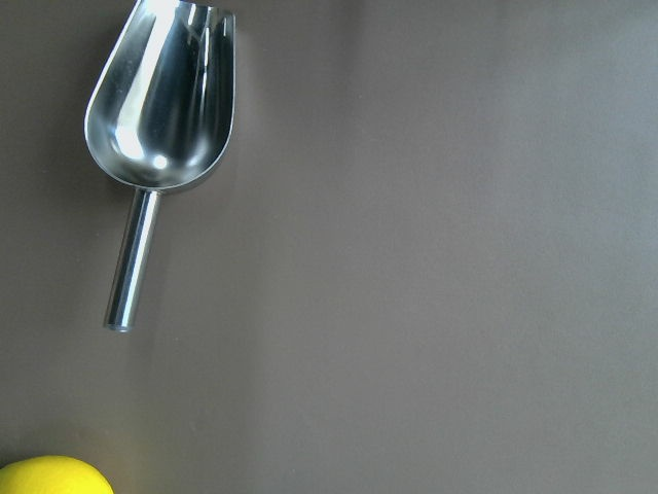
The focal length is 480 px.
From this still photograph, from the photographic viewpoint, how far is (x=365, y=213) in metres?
0.36

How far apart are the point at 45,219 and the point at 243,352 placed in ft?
0.59

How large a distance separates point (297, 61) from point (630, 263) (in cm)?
29.6

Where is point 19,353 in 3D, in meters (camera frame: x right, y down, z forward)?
(-0.240, 0.083, 0.365)

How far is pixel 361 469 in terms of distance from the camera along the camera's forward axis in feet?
1.21

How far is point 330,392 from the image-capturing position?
0.37 meters

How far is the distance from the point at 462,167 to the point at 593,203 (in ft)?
0.34

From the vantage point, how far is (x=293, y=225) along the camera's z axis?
36.1cm

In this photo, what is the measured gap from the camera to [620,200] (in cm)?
36.0

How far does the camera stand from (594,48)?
355 millimetres

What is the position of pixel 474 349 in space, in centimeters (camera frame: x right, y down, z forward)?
(11.1, 8.0, 36.5)

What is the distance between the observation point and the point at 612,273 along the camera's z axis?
36.3 centimetres

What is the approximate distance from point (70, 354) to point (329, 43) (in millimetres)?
308

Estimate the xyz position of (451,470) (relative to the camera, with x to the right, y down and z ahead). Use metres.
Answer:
(0.095, 0.175, 0.370)

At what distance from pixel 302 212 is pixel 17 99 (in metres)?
0.23

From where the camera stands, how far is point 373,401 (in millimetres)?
367

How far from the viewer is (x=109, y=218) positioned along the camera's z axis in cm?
36.1

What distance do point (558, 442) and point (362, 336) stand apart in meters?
0.17
